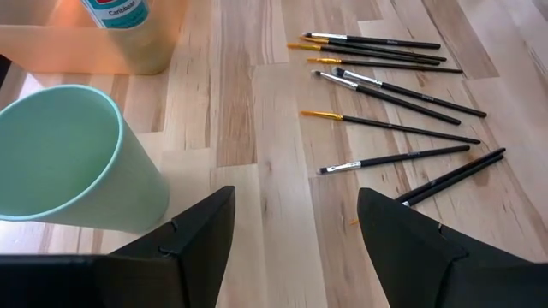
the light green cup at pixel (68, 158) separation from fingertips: 18.2 cm.
